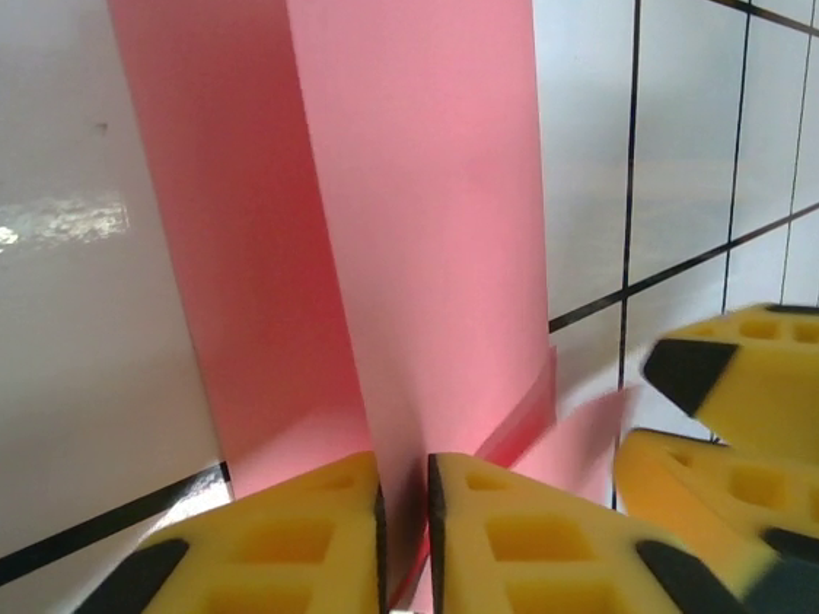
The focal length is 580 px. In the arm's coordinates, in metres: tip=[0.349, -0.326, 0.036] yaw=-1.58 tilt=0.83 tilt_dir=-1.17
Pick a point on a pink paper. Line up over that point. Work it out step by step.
Pink paper: at (200, 26)
Where the gripper would land: (404, 473)
Error right in the image ≈ -0.021 m
Error up in the image ≈ 0.070 m
Image right, in the arm's axes = (cos(yaw), sin(yaw)) = (cos(-1.58), sin(-1.58)) = (-0.009, -1.000)
Image up, in the arm's axes = (-sin(yaw), cos(yaw)) = (1.000, -0.009)
Move = error right · image right + error up · image up = -0.021 · (-0.009, -1.000) + 0.070 · (1.000, -0.009) = (0.070, 0.020) m
New position = tip + move = (0.349, -0.326) + (0.070, 0.020) = (0.419, -0.306) m
Distance to move = √(0.070² + 0.020²) = 0.073 m
Lined up already (within 0.02 m)? 0.073 ≥ 0.02, so no
